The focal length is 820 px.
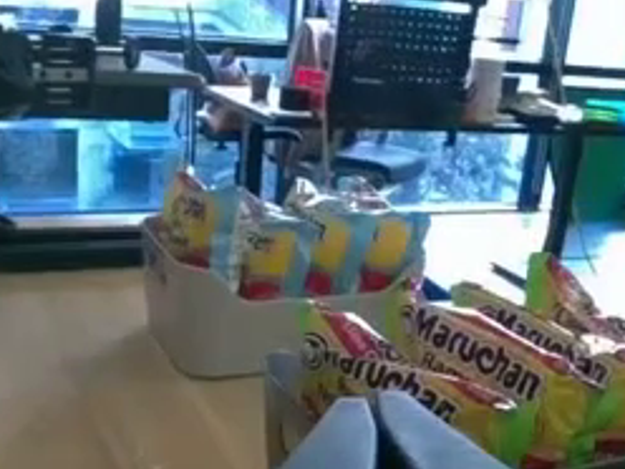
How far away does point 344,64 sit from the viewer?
251.4cm

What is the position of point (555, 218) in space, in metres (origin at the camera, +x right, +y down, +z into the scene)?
(1.057, -0.067, 3.592)

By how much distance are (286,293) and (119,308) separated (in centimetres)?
17.2

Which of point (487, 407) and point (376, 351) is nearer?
point (487, 407)

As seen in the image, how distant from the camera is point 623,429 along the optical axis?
0.35 m

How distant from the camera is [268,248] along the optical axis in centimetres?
55.6

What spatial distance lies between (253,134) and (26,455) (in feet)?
8.32

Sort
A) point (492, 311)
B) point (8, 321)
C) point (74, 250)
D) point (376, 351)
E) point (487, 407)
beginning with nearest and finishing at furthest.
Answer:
1. point (487, 407)
2. point (376, 351)
3. point (492, 311)
4. point (8, 321)
5. point (74, 250)

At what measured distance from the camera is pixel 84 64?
0.61 m

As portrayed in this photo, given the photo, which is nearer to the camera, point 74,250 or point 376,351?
point 376,351

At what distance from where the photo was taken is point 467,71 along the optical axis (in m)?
2.69

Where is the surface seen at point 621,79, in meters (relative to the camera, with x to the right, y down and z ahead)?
(1.656, -0.827, 4.475)

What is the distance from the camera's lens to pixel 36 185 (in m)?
3.47

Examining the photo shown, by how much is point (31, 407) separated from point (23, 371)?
0.05 m

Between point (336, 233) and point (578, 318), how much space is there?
20.3 cm

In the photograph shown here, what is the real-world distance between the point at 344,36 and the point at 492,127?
2.038 feet

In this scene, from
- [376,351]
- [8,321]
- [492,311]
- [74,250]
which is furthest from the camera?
[74,250]

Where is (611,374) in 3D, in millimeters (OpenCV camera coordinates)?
(129, 61, 354)

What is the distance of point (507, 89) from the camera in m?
3.17

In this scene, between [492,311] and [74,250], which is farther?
[74,250]

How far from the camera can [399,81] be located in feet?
8.48

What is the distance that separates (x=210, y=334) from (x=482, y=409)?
27.6 cm

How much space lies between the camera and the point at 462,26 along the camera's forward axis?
8.536 ft
